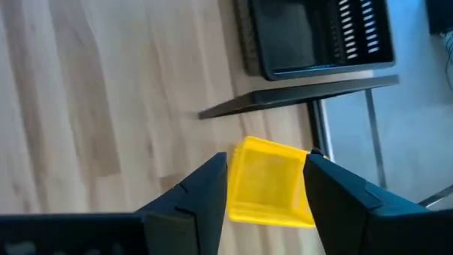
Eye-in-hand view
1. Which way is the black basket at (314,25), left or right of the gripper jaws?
right
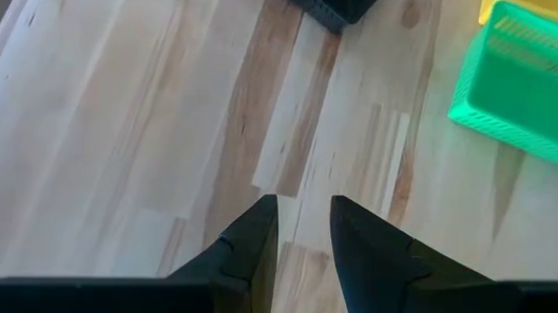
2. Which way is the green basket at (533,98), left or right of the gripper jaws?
right
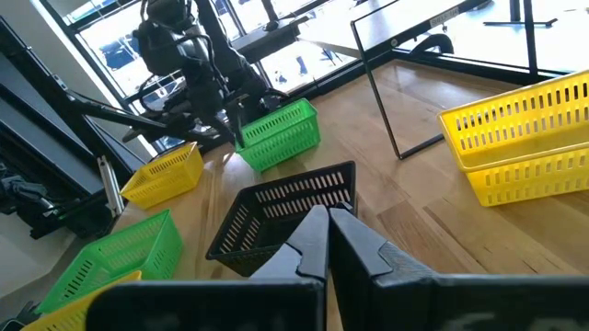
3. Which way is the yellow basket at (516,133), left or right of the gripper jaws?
right
